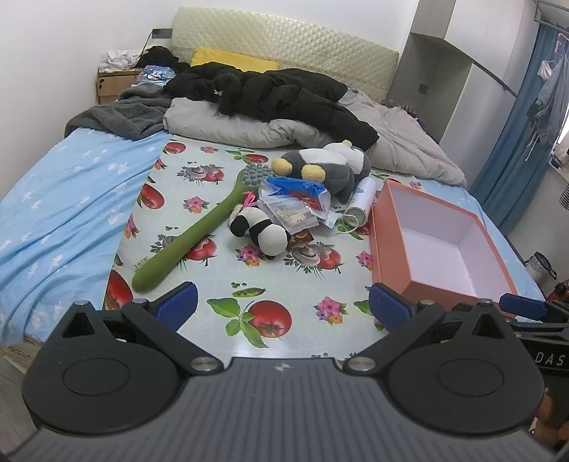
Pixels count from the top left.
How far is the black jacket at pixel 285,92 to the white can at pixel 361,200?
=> 49.3 centimeters
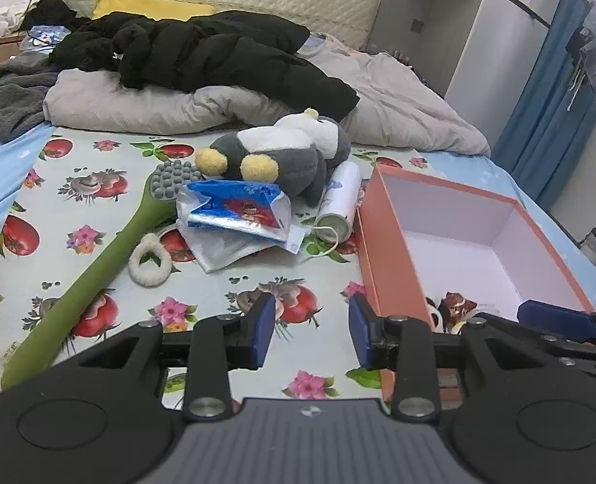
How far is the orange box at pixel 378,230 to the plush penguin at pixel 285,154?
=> 18.0 centimeters
